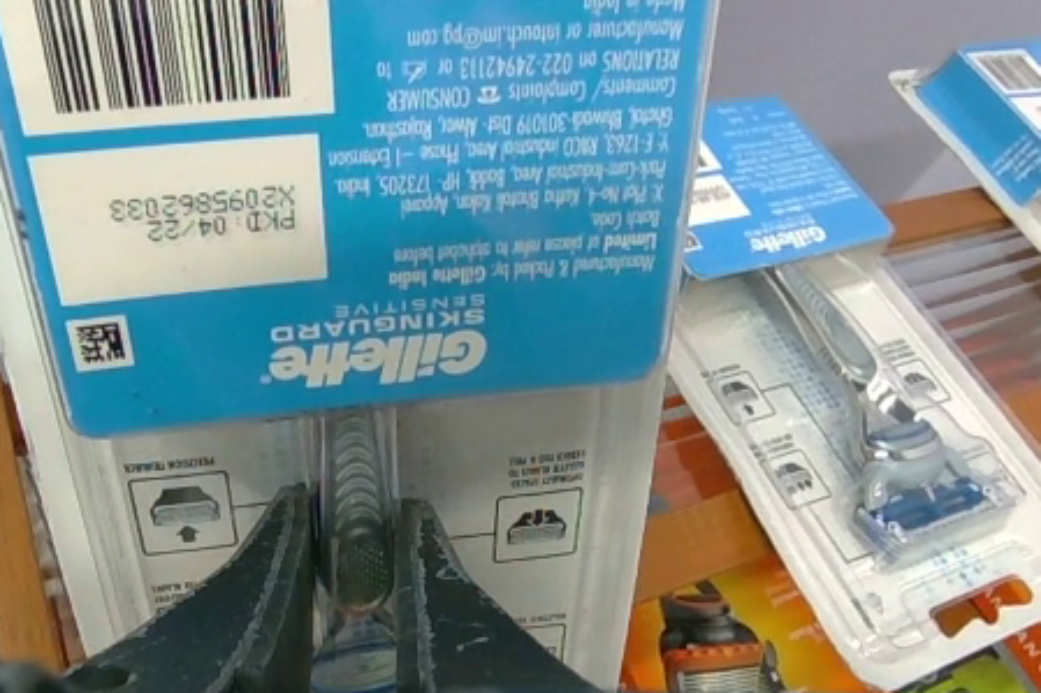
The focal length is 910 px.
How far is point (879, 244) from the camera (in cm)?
28.9
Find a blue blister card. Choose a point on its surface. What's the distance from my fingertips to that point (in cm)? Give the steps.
Where the fingertips would meet: pixel (366, 517), depth ≈ 14.9 cm
Blue blister card: pixel (346, 112), depth ≈ 10.3 cm
Ahead = object depth − fingertip depth = 10.3 − 14.9 = -4.6 cm
Right of the fingertips ≈ 0.0 cm
Down from the fingertips ≈ -5.1 cm
Total distance = √(ahead² + right² + down²) = √((-4.6)² + 0.0² + (-5.1)²) = 6.9 cm
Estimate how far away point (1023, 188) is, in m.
0.34
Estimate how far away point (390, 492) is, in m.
0.14
